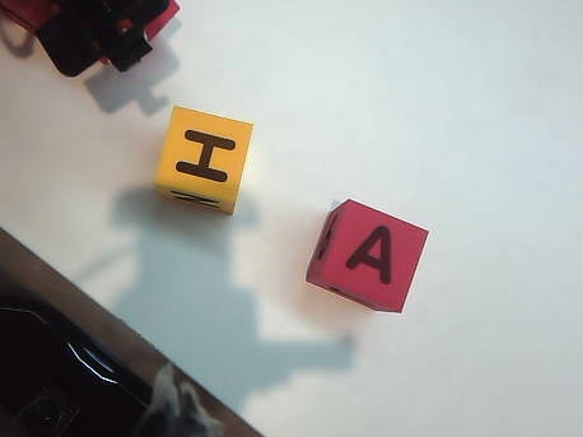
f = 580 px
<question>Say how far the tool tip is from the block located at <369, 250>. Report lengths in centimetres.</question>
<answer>25.6</answer>
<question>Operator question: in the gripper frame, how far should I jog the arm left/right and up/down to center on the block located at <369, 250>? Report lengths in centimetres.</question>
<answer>8.5 to the right, 12.9 down</answer>
